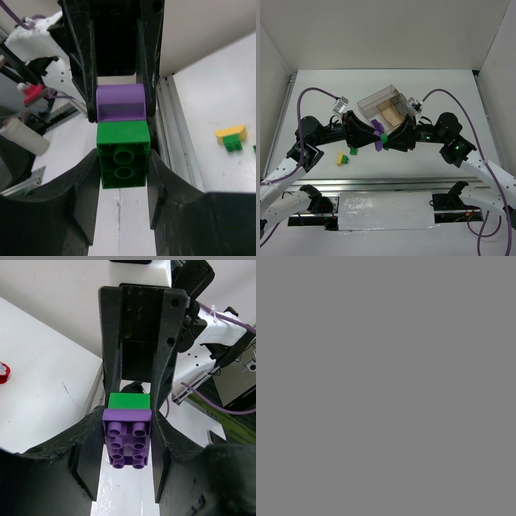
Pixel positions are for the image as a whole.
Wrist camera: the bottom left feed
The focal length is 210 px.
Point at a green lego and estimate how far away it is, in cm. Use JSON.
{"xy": [129, 400], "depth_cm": 15.5}
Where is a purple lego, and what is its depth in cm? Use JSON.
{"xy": [127, 438], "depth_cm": 14.5}
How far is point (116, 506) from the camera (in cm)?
46.2
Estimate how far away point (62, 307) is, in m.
0.731
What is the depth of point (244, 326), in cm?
44.8
